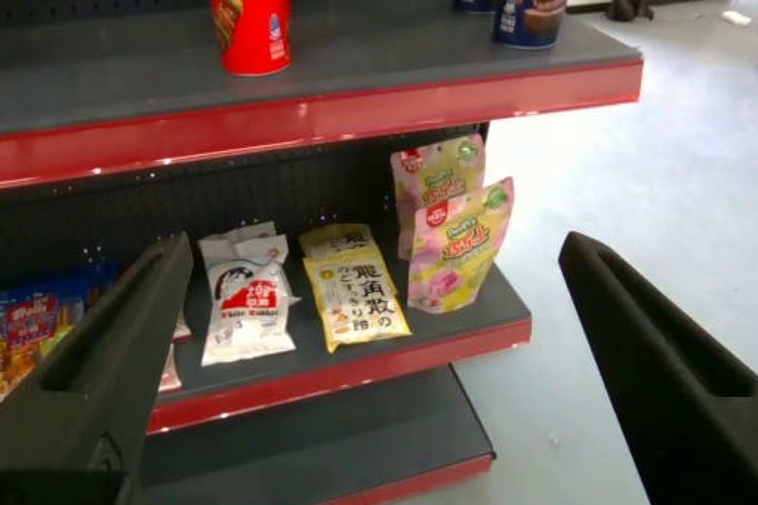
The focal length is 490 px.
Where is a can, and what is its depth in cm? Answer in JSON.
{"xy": [259, 34], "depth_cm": 42.6}
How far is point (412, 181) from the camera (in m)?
0.79
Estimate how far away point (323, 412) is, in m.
1.15
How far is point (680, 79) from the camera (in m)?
2.79
